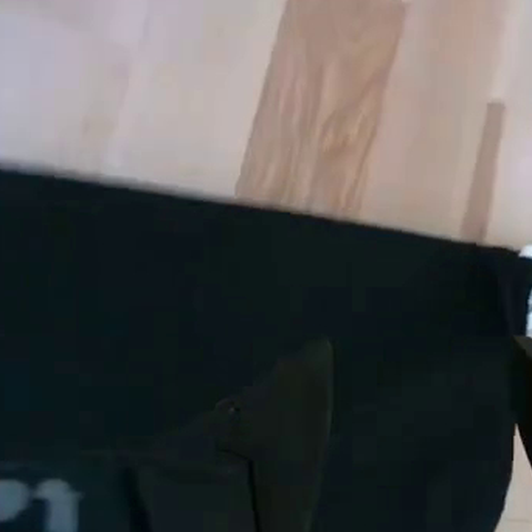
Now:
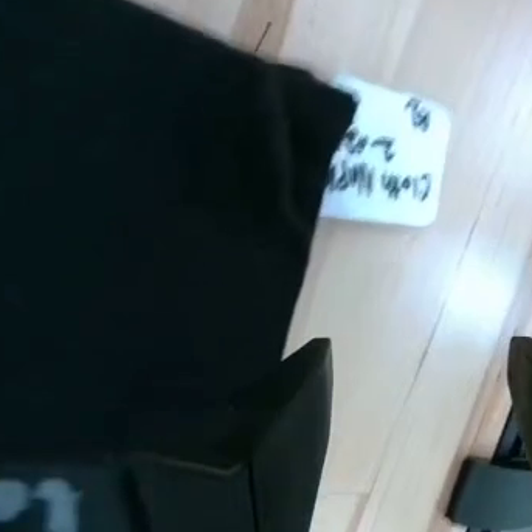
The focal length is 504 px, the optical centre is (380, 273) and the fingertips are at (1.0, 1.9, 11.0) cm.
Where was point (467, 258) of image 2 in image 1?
out of view
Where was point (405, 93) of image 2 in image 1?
out of view
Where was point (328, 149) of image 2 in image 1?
[523, 289]
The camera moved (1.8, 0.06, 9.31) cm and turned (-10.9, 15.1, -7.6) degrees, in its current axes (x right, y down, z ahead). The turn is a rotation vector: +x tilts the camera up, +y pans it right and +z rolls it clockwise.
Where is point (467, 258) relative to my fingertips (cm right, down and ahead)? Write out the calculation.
In image 1: out of view, so can't triangulate
Depth ≈ 17.1 cm
Right of the camera = (x - centre x) * depth / focal length = (467 - 380) * 17.1 / 504 = 3.0 cm
Down from the camera = (y - centre y) * depth / focal length = (258 - 273) * 17.1 / 504 = -0.5 cm
Offset = (right, down, depth) - fingertips = (3.0, -0.5, 17.1) - (1.0, 1.9, 11.0) = (2.0, -2.4, 6.1) cm
If I closed now, would that point be between the fingertips? no
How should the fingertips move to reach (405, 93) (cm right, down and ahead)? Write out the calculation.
In image 1: out of view, so can't triangulate
Depth ≈ 14.1 cm
Right of the camera = (x - centre x) * depth / focal length = (405 - 380) * 14.1 / 504 = 0.7 cm
Down from the camera = (y - centre y) * depth / focal length = (93 - 273) * 14.1 / 504 = -5.0 cm
Offset = (right, down, depth) - fingertips = (0.7, -5.0, 14.1) - (1.0, 1.9, 11.0) = (-0.3, -6.9, 3.1) cm
If I closed now, would that point be between the fingertips? no
